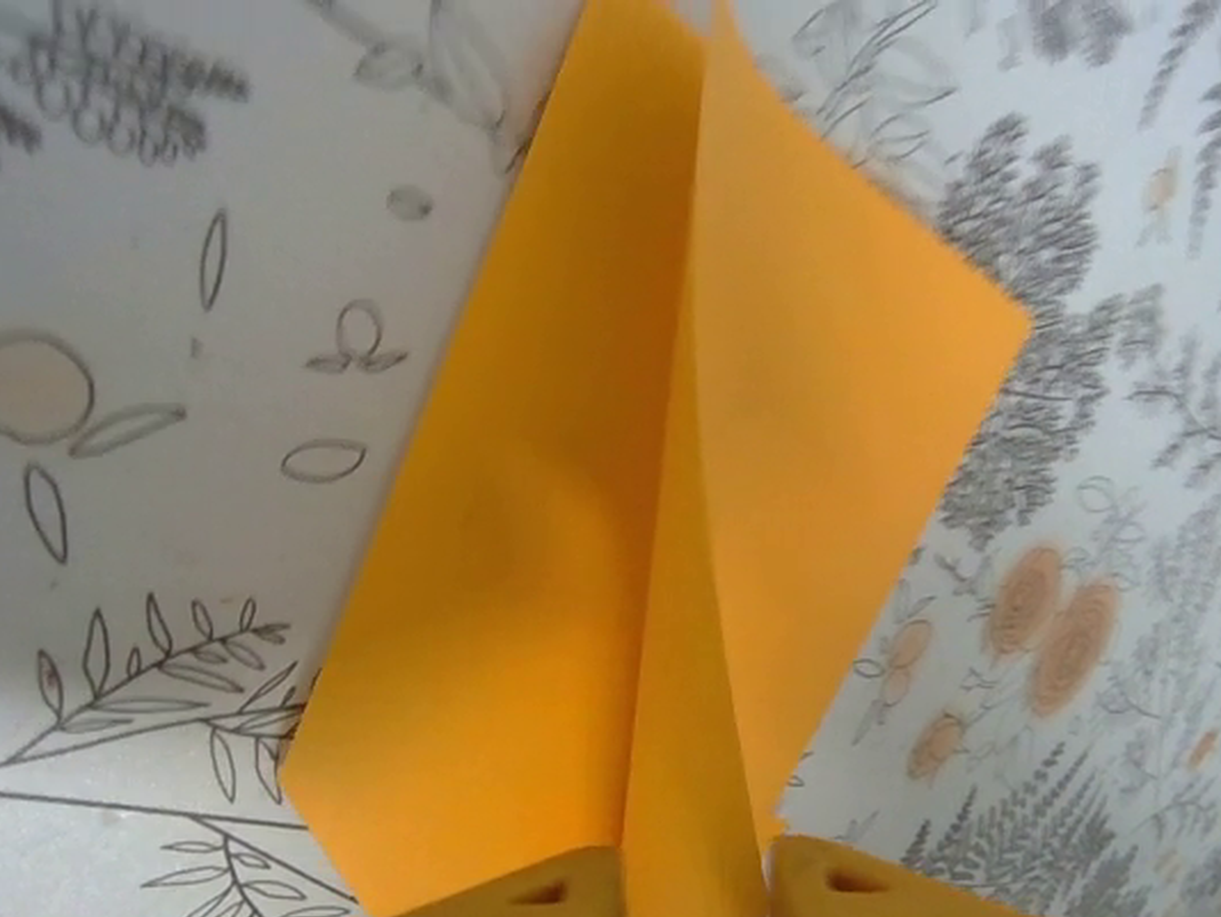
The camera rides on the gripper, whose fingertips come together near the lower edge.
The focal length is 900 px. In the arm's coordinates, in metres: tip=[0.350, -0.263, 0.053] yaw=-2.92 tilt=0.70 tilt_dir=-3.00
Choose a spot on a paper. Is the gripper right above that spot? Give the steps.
Paper: at (721, 378)
Where the gripper would land: (513, 713)
Error right in the picture: about 0.037 m
Error up in the picture: about 0.038 m
Picture right, in the arm's axes = (cos(yaw), sin(yaw)) = (cos(-2.92), sin(-2.92)) = (-0.976, -0.220)
Picture up, in the arm's axes = (-sin(yaw), cos(yaw)) = (0.220, -0.976)
Move = error right * picture right + error up * picture up = 0.037 * (-0.976, -0.220) + 0.038 * (0.220, -0.976) = (-0.028, -0.045) m
Target = tip + move = (0.350, -0.263) + (-0.028, -0.045) = (0.322, -0.308) m
Distance to move = sqrt((-0.028)^2 + (-0.045)^2) = 0.053 m
Lined up (within 0.02 m)? 0.053 >= 0.02, so no
